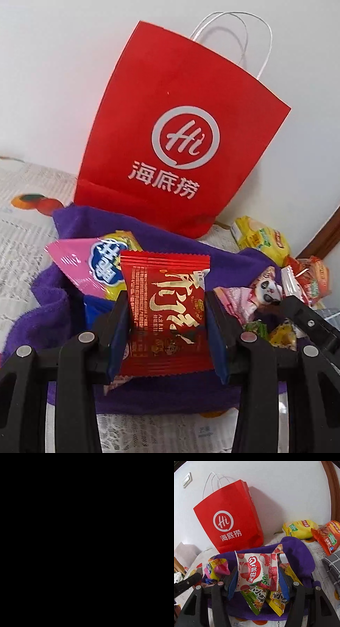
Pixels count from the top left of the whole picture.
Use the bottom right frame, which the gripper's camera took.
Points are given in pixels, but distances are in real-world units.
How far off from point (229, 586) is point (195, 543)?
23.74 inches

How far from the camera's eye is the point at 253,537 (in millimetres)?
300

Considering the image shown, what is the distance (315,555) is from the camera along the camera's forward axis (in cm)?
20.3

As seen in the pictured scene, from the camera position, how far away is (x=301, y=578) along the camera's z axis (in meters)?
0.143

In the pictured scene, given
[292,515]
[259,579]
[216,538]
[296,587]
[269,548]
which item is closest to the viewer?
[296,587]

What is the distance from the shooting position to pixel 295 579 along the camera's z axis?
128mm

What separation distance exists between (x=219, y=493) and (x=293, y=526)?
0.989 ft

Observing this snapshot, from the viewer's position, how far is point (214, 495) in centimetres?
20.3

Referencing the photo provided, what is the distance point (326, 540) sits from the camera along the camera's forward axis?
182 millimetres

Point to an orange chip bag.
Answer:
(332, 536)

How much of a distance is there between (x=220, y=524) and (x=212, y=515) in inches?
1.80

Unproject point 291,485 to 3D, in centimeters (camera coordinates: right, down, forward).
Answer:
(15.5, -27.2, 26.4)

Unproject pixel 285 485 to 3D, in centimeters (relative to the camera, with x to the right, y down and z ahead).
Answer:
(12.6, -26.6, 26.9)

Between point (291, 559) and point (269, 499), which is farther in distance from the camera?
point (269, 499)

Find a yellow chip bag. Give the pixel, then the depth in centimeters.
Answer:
(300, 528), 27.5 centimeters

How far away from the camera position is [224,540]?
0.310 metres

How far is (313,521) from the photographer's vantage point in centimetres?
29.2

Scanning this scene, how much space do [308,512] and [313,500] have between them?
0.072 metres

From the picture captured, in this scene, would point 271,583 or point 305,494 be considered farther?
point 305,494
